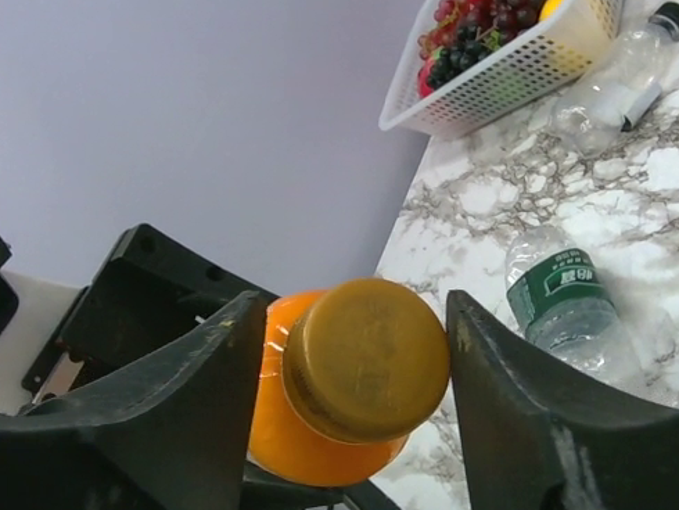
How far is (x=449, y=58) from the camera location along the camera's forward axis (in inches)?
23.79

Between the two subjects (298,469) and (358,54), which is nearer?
(298,469)

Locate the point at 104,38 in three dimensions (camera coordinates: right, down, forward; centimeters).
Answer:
(-30.1, -27.9, 70.6)

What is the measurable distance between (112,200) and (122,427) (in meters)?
0.700

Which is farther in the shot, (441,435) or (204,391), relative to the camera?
(441,435)

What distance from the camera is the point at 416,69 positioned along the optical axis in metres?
0.785

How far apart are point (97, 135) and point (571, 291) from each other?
59.8 cm

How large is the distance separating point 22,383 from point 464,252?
19.35 inches

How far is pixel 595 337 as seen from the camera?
0.388m

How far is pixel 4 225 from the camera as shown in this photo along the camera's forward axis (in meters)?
0.666

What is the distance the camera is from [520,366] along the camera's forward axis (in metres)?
0.091

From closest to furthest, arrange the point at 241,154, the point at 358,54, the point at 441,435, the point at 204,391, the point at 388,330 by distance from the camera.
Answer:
the point at 204,391 < the point at 388,330 < the point at 441,435 < the point at 241,154 < the point at 358,54

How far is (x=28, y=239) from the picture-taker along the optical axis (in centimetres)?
67.6

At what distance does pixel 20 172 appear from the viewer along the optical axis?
67.1 cm

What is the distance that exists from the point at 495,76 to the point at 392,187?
30.9cm

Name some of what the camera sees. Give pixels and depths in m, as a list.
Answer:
- dark cap (671,15): 0.455 m

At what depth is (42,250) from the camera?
26.85 inches

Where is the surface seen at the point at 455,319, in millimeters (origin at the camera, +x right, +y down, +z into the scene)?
(28, 16, 132)
